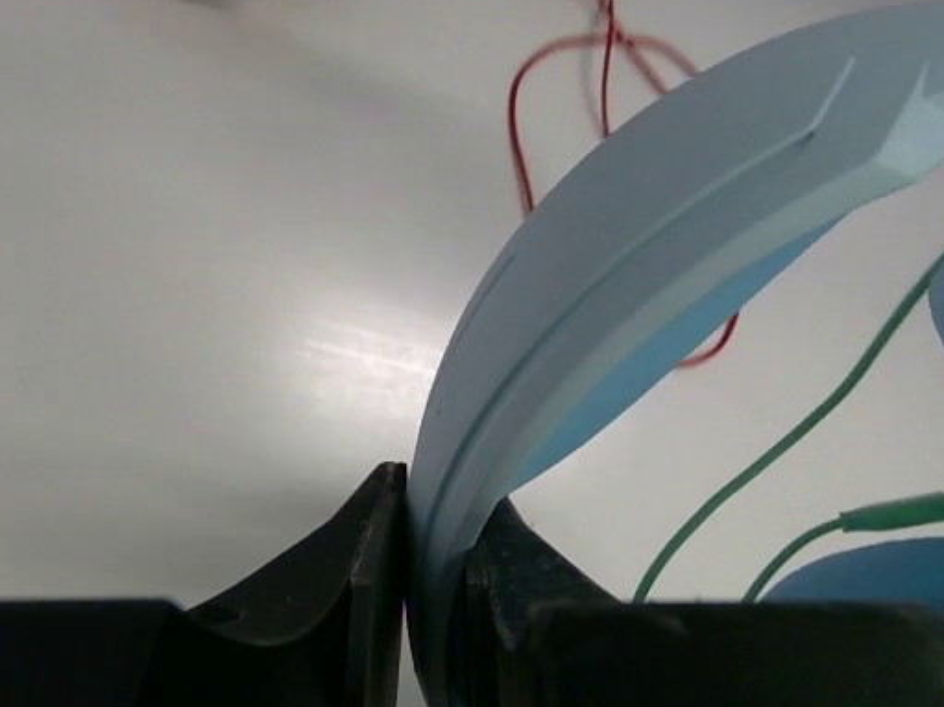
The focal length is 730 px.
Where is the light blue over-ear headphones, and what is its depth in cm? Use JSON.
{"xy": [649, 246], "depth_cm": 8.6}
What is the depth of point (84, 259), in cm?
27.8
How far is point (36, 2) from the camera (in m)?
0.287
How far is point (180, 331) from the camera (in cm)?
28.7
